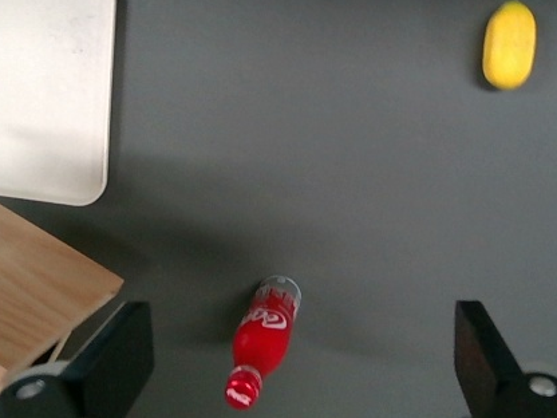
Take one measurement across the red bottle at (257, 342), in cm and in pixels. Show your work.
Actual size ≈ 5.3 cm
Edges: (234, 334), (286, 352)
Size in pixels = sqrt((286 - 234)^2 + (352 - 334)^2) = 55 px
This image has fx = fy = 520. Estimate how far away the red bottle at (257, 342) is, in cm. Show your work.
Distance from the camera = focal length * actual size / size in pixels = 520 * 5.3 / 55 = 50.1 cm
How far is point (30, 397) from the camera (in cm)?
9.7
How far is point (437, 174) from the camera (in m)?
0.579
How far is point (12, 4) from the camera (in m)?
0.576
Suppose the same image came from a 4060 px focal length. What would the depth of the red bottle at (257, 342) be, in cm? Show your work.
Distance from the camera = focal length * actual size / size in pixels = 4060 * 5.3 / 55 = 391.2 cm
